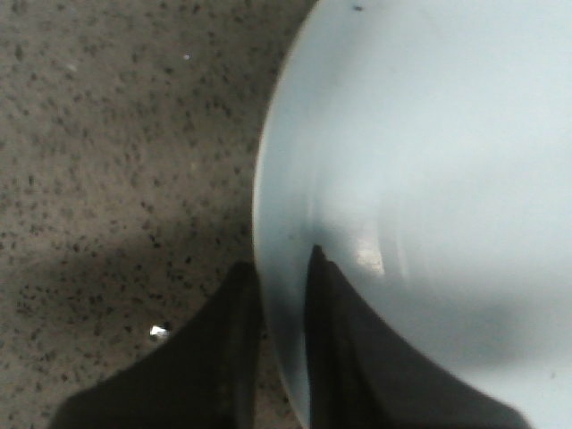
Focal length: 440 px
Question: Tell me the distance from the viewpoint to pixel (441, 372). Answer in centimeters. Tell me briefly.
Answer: In this image, the depth of pixel (441, 372) is roughly 7.2cm.

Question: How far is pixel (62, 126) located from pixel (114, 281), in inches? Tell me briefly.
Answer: The vector from pixel (62, 126) to pixel (114, 281) has a length of 1.9in.

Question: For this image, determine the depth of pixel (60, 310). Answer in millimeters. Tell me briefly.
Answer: The z-distance from the camera to pixel (60, 310) is 127mm.

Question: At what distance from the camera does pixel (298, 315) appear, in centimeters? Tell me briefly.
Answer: Looking through the camera, pixel (298, 315) is about 13.0cm away.

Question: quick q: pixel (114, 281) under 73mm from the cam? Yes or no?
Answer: No

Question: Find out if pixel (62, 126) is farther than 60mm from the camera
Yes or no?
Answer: Yes

